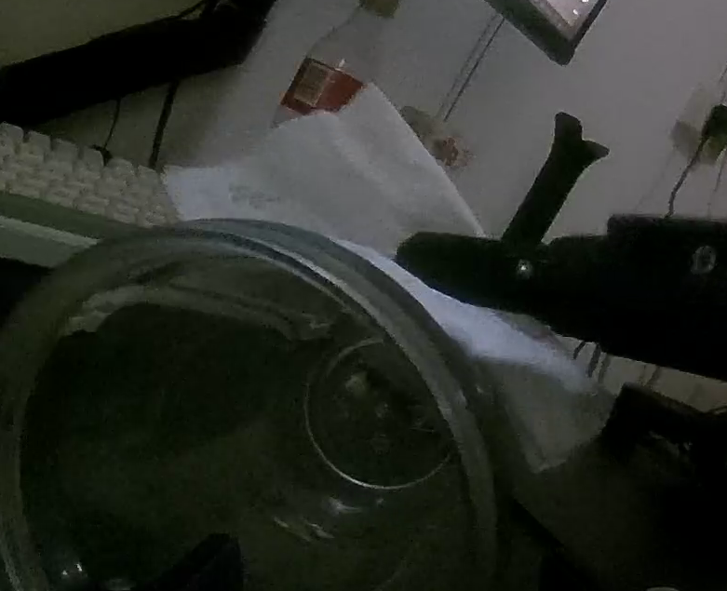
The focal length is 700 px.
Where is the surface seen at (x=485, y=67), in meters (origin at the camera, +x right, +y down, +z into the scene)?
(0.141, -0.274, 0.782)

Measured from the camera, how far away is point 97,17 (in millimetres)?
519

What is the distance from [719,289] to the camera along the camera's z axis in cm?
13.2

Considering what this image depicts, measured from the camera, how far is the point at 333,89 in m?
0.527

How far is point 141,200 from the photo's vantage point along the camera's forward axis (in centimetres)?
37.7

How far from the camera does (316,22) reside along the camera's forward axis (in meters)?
0.643

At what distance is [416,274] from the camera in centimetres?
19.5

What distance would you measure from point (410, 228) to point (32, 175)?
0.221 metres

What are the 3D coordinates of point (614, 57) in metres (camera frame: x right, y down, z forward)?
(0.343, -0.341, 0.878)

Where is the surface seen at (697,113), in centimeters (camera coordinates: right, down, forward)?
(55.5, -32.4, 104.2)

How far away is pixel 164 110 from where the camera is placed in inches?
23.37

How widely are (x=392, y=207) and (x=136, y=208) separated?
210mm

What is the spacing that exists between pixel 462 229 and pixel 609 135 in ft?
2.782

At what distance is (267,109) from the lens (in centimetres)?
66.1

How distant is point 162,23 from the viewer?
54.5 cm
